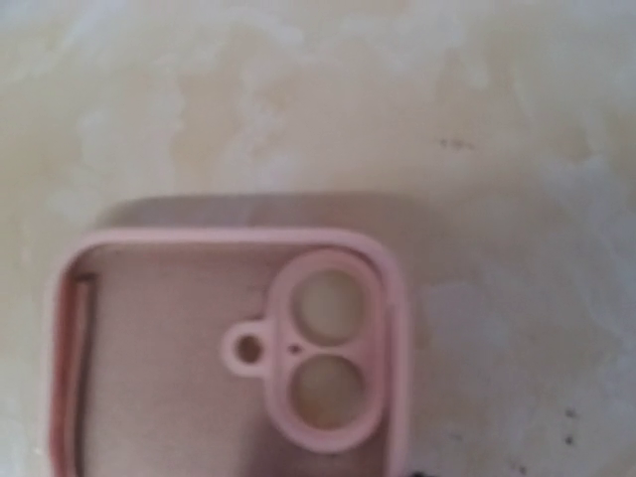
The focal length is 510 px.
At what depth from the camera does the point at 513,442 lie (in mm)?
101

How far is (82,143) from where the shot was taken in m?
0.112

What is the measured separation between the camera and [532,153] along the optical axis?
10.5 cm

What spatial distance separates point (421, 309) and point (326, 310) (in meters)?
0.020

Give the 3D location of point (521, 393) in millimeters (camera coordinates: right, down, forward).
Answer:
(45, 33, 102)

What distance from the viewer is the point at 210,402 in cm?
10.6

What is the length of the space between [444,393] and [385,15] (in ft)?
0.277

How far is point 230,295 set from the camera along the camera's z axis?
0.350 feet

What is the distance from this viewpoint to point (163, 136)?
0.362ft

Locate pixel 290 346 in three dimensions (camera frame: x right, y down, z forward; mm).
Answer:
(-5, 23, 105)

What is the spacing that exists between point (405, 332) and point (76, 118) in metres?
0.090

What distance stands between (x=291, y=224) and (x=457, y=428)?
0.056 m

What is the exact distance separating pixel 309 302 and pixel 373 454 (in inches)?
1.39

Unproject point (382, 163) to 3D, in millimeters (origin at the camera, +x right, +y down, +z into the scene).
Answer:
(15, -16, 107)

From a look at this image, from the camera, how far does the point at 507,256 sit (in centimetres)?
10.4

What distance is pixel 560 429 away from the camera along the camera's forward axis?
0.100 metres

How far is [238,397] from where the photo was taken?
0.345 ft

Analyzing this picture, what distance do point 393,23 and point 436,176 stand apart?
37mm
